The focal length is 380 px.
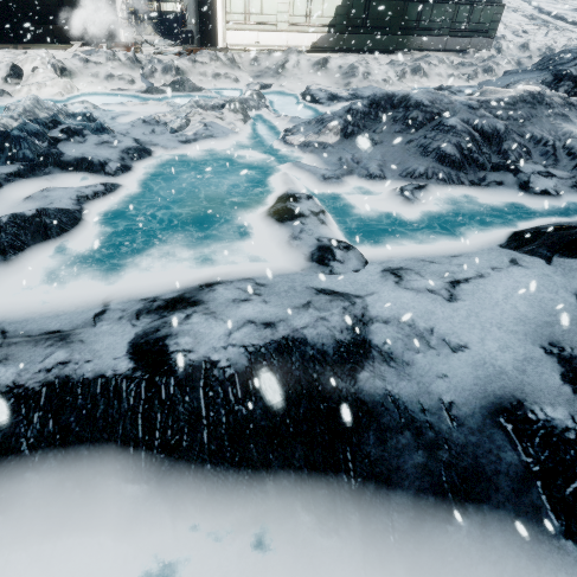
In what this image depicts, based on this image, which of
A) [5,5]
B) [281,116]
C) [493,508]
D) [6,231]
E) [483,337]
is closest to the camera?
[493,508]

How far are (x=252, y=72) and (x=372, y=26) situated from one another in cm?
914

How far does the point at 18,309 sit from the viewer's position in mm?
4911

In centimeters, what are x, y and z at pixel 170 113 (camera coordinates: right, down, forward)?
(-400, -590, 1235)

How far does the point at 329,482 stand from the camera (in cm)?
344

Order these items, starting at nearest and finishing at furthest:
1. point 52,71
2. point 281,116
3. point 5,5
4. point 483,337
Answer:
point 483,337 < point 281,116 < point 52,71 < point 5,5

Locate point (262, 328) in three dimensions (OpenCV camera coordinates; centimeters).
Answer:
(-31, 46, 439)

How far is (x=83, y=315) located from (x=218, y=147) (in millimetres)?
7533

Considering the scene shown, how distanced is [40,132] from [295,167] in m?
6.22

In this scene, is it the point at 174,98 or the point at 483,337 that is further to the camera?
the point at 174,98

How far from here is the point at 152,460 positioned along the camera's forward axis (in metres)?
3.44

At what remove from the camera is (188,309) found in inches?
185

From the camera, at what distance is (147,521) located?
3.18 metres

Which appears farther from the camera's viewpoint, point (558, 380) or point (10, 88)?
point (10, 88)

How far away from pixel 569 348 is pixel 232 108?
11.9m

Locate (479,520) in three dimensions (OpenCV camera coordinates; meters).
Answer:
(1.58, 1.94, 3.33)

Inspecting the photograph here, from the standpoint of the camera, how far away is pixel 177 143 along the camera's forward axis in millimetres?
10450

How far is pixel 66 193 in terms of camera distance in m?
7.43

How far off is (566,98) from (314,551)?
16.4 m

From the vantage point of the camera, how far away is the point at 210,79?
17807 millimetres

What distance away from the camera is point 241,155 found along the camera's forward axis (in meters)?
10.4

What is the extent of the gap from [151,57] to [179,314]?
60.8 ft

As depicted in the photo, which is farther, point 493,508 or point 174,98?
point 174,98
